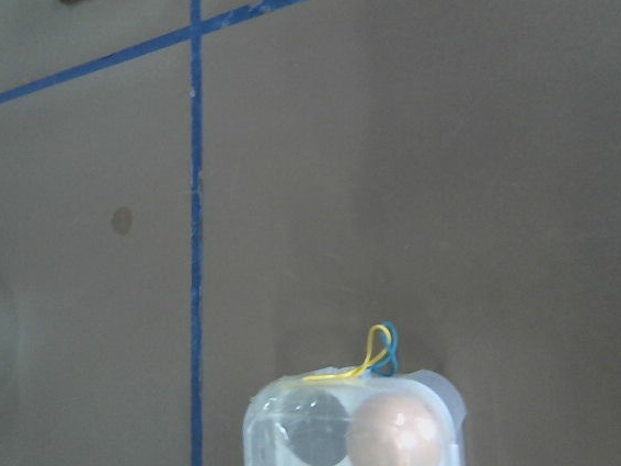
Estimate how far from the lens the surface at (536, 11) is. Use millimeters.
251 millimeters
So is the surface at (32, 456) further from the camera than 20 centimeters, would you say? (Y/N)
Y
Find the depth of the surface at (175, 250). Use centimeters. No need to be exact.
36 centimeters
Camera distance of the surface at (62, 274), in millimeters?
427 millimeters
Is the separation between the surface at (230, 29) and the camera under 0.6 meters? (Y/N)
Y
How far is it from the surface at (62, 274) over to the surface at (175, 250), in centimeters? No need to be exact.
13 centimeters
